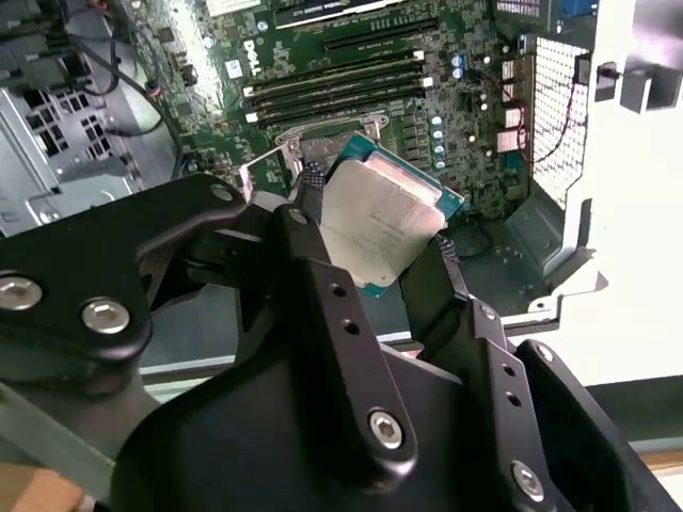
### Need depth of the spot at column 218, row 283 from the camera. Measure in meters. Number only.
0.105

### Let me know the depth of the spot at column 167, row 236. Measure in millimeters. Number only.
83

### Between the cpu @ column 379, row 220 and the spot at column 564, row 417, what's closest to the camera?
spot at column 564, row 417

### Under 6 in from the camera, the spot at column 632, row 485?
Yep.

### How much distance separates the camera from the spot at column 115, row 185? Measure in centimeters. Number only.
32.0

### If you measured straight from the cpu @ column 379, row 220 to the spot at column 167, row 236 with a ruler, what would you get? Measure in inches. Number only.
3.1

